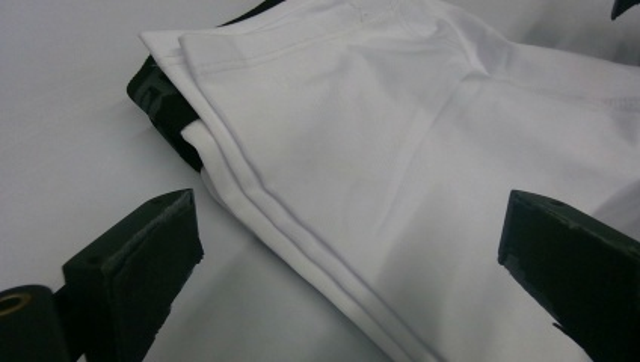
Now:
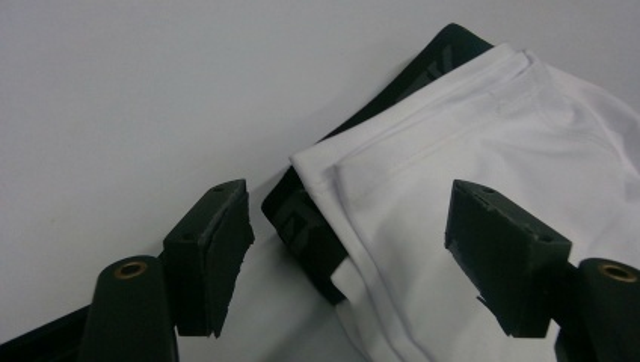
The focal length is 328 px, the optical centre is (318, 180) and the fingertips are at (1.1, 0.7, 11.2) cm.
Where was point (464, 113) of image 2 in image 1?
[328, 22]
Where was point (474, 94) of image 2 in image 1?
[337, 5]
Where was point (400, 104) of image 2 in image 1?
[267, 12]
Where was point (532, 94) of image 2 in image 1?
[393, 7]
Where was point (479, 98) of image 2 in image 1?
[342, 9]
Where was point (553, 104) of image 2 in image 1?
[414, 18]
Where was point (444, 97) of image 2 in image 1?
[308, 6]
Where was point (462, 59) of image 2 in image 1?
out of view
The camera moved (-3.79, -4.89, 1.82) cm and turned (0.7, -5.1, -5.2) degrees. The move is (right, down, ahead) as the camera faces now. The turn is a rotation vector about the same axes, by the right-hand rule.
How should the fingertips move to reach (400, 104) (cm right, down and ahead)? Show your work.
Same point in image 1: (267, 12)
Lens distortion: small
With the camera's turn undone = (267, 12) rotated by (-0.7, 5.1, 5.2) degrees = (312, 16)
Parallax in x = 312 - 400 = -88 px
Pixels from centre = 312 - 318 = -6 px
Depth = (focal length * move right - pixels from centre * move ahead) / parallax = (328 * (-3.79) - (-6) * 1.82) / (-88) = (-1243.12 - (-10.92)) / (-88) = -1232.2 / (-88) = 14.0 cm
Right of the camera = (x - centre x) * depth / focal length = (400 - 318) * 14.0 / 328 = 3.5 cm
Down from the camera = (y - centre y) * depth / focal length = (104 - 180) * 14.0 / 328 = -3.2 cm
From the fingertips = (right, down, depth) - fingertips = (3.5, -3.2, 14.0) - (1.1, 0.7, 11.2) = (2.4, -3.9, 2.8) cm
Between the fingers? no
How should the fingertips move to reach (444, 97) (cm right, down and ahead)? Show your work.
Same point in image 1: (308, 6)
Lens distortion: small
With the camera's turn undone = (308, 6) rotated by (-0.7, 5.1, 5.2) degrees = (353, 12)
Parallax in x = 353 - 444 = -91 px
Pixels from centre = 353 - 318 = 35 px
Depth = (focal length * move right - pixels from centre * move ahead) / parallax = (328 * (-3.79) - 35 * 1.82) / (-91) = (-1243.12 - 63.7) / (-91) = -1306.82 / (-91) = 14.4 cm
Right of the camera = (x - centre x) * depth / focal length = (444 - 318) * 14.4 / 328 = 5.5 cm
Down from the camera = (y - centre y) * depth / focal length = (97 - 180) * 14.4 / 328 = -3.6 cm
From the fingertips = (right, down, depth) - fingertips = (5.5, -3.6, 14.4) - (1.1, 0.7, 11.2) = (4.4, -4.3, 3.2) cm
Between the fingers? no
